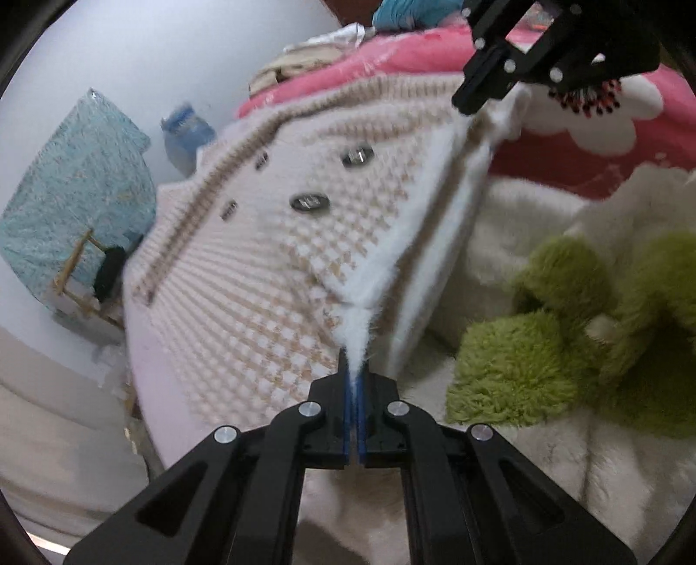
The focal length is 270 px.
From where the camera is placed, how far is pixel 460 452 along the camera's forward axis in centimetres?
6.0

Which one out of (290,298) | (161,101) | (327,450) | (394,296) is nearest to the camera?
(327,450)

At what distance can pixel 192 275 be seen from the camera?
247mm

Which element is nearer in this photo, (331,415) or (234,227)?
(331,415)

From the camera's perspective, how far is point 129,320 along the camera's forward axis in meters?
0.332

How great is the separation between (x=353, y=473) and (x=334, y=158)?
21.4 centimetres

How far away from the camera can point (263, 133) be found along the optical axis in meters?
0.339

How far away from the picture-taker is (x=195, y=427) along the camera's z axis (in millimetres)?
163

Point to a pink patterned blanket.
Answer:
[413, 52]

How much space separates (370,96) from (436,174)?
23.0 centimetres

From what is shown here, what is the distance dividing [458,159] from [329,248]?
0.316 ft

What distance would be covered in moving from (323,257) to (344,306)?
33mm

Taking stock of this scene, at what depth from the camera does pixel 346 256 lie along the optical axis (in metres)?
0.132

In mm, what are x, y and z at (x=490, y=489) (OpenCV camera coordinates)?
(32, 45, 42)

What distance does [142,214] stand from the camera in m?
1.300

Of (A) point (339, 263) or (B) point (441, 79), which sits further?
(B) point (441, 79)

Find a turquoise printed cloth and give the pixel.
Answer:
[74, 187]

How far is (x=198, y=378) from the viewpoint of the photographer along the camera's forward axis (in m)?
0.170

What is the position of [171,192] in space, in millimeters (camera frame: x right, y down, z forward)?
(-373, -209, 443)
